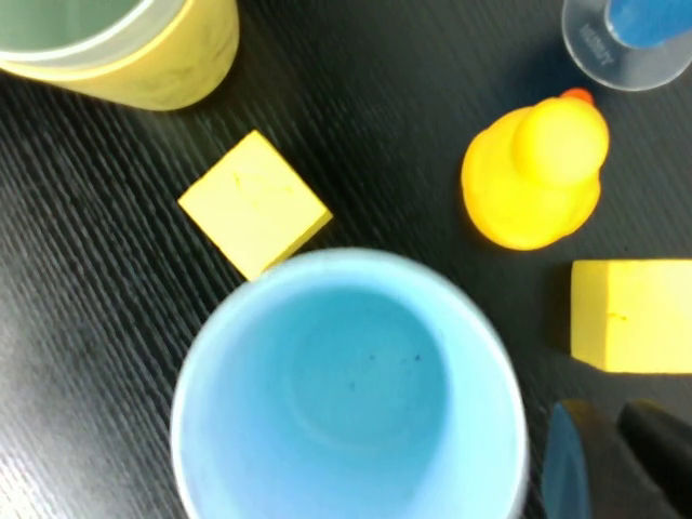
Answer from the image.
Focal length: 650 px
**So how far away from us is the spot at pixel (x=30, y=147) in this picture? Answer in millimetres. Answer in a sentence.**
From the lens, the spot at pixel (x=30, y=147) is about 266 mm away.

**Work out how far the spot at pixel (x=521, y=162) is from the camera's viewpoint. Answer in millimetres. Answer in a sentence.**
The estimated depth of the spot at pixel (x=521, y=162) from the camera is 214 mm.

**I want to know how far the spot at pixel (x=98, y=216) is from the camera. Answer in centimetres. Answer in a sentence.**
Along the camera's viewing axis, the spot at pixel (x=98, y=216) is 26.6 cm out.

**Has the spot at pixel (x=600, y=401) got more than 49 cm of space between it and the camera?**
no

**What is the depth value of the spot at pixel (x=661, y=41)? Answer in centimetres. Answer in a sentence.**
The camera sees the spot at pixel (x=661, y=41) at a depth of 23.9 cm.

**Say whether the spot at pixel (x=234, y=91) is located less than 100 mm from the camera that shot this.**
no

